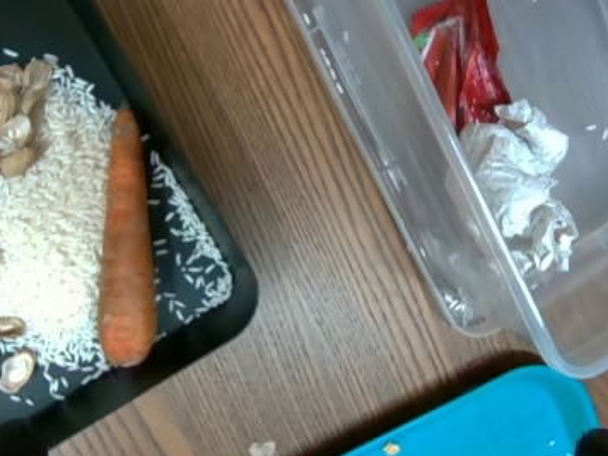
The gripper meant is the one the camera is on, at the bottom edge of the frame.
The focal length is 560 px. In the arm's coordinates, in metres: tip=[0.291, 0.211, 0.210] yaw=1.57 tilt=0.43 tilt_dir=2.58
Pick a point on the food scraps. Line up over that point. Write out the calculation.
Food scraps: pixel (4, 221)
Spot straight below the gripper: (217, 280)
Error right in the picture ≈ -0.103 m
Error up in the picture ≈ 0.032 m
Picture right, in the arm's axes = (cos(yaw), sin(yaw)) = (cos(1.57), sin(1.57)) = (0.001, 1.000)
Picture up, in the arm's axes = (-sin(yaw), cos(yaw)) = (-1.000, 0.001)
Move = error right × picture right + error up × picture up = -0.103 × (0.001, 1.000) + 0.032 × (-1.000, 0.001) = (-0.032, -0.103) m
Goal = tip + move = (0.291, 0.211) + (-0.032, -0.103) = (0.259, 0.108) m
Length of the move = √((-0.032)² + (-0.103)²) = 0.108 m
Lined up to begin with (within 0.02 m)? 0.108 ≥ 0.02, so no
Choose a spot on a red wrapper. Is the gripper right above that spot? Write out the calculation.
Red wrapper: pixel (461, 55)
Spot straight below the gripper: (217, 280)
Error right in the picture ≈ 0.125 m
Error up in the picture ≈ 0.121 m
Picture right, in the arm's axes = (cos(yaw), sin(yaw)) = (cos(1.57), sin(1.57)) = (0.001, 1.000)
Picture up, in the arm's axes = (-sin(yaw), cos(yaw)) = (-1.000, 0.001)
Move = error right × picture right + error up × picture up = 0.125 × (0.001, 1.000) + 0.121 × (-1.000, 0.001) = (-0.121, 0.125) m
Goal = tip + move = (0.291, 0.211) + (-0.121, 0.125) = (0.170, 0.336) m
Length of the move = √((-0.121)² + 0.125²) = 0.174 m
Lined up (within 0.02 m)? 0.174 ≥ 0.02, so no
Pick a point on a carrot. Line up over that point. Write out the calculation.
Carrot: pixel (123, 236)
Spot straight below the gripper: (217, 280)
Error right in the picture ≈ -0.046 m
Error up in the picture ≈ 0.025 m
Picture right, in the arm's axes = (cos(yaw), sin(yaw)) = (cos(1.57), sin(1.57)) = (0.001, 1.000)
Picture up, in the arm's axes = (-sin(yaw), cos(yaw)) = (-1.000, 0.001)
Move = error right × picture right + error up × picture up = -0.046 × (0.001, 1.000) + 0.025 × (-1.000, 0.001) = (-0.025, -0.046) m
Goal = tip + move = (0.291, 0.211) + (-0.025, -0.046) = (0.266, 0.165) m
Length of the move = √((-0.025)² + (-0.046)²) = 0.052 m
Lined up to begin with (within 0.02 m)? 0.052 ≥ 0.02, so no
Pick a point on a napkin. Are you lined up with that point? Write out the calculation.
Napkin: pixel (523, 187)
Spot straight below the gripper: (217, 280)
Error right in the picture ≈ 0.136 m
Error up in the picture ≈ 0.051 m
Picture right, in the arm's axes = (cos(yaw), sin(yaw)) = (cos(1.57), sin(1.57)) = (0.001, 1.000)
Picture up, in the arm's axes = (-sin(yaw), cos(yaw)) = (-1.000, 0.001)
Move = error right × picture right + error up × picture up = 0.136 × (0.001, 1.000) + 0.051 × (-1.000, 0.001) = (-0.051, 0.136) m
Goal = tip + move = (0.291, 0.211) + (-0.051, 0.136) = (0.240, 0.347) m
Length of the move = √((-0.051)² + 0.136²) = 0.145 m
Lined up (within 0.02 m)? 0.145 ≥ 0.02, so no
